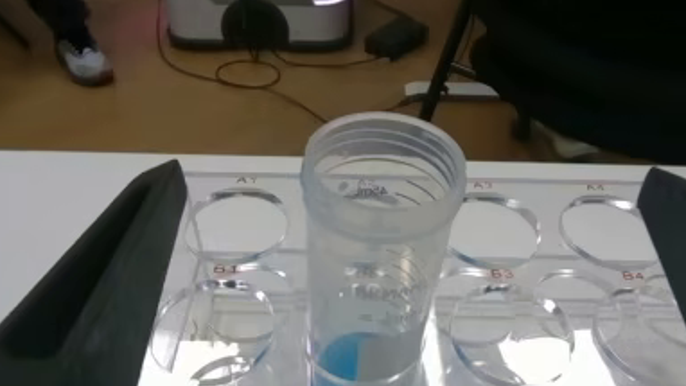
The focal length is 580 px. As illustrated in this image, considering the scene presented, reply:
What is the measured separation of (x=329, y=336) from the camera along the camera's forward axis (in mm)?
123

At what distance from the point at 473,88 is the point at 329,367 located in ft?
5.35

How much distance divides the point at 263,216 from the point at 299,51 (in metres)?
1.65

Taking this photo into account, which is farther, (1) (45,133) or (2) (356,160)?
(1) (45,133)

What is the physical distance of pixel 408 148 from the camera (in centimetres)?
10.7

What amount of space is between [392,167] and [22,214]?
0.710ft

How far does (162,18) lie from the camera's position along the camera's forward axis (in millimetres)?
2008

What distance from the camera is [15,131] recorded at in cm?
151.2

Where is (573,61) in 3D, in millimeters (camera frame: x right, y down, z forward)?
(320, -182, 796)

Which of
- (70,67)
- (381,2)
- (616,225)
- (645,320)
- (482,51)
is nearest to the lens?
(645,320)

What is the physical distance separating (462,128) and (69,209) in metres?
1.38

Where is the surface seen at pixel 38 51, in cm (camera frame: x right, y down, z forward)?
(-93.5, -43.6, 181.6)

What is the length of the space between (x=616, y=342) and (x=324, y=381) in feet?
0.38

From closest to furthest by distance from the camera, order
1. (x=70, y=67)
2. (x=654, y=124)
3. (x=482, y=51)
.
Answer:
(x=654, y=124) < (x=482, y=51) < (x=70, y=67)

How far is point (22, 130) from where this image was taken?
4.985 feet

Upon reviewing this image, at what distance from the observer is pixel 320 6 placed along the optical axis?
174.5 centimetres

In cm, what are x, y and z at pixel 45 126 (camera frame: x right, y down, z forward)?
(-76.9, -17.2, 152.8)

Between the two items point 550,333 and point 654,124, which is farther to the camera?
point 654,124

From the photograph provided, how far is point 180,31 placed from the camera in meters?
1.81

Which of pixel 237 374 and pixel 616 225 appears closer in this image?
pixel 237 374

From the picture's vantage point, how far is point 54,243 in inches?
9.84

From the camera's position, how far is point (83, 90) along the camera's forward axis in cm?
165.6

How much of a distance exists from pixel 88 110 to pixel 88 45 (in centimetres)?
22.9
